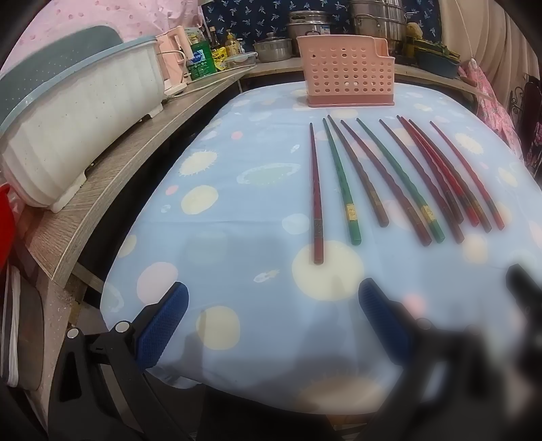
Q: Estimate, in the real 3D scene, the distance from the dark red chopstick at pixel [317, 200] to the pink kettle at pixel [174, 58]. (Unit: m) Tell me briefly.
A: Looks like 0.724m.
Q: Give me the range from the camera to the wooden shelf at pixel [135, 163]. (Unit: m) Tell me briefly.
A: Close to 0.224m.
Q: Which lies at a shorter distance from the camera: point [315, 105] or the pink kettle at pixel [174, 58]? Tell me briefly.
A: Should be point [315, 105].
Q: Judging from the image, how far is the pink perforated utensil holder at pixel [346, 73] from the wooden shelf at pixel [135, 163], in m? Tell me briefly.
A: About 0.374m, straight-line.
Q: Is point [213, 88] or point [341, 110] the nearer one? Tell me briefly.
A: That would be point [341, 110].
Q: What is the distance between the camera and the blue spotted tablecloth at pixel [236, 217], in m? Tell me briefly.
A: Looks like 0.201m.
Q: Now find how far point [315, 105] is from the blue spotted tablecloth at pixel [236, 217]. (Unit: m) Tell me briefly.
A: Just about 0.288m.
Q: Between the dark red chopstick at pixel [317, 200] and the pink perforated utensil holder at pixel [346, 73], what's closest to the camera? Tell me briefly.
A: Going with the dark red chopstick.
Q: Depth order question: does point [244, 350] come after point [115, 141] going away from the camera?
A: No
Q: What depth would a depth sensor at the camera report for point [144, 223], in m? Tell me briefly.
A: It's roughly 0.227m from the lens.
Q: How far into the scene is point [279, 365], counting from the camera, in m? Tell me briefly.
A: Somewhere near 0.109m.
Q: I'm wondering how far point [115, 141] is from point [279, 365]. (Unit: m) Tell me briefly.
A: Close to 0.477m.
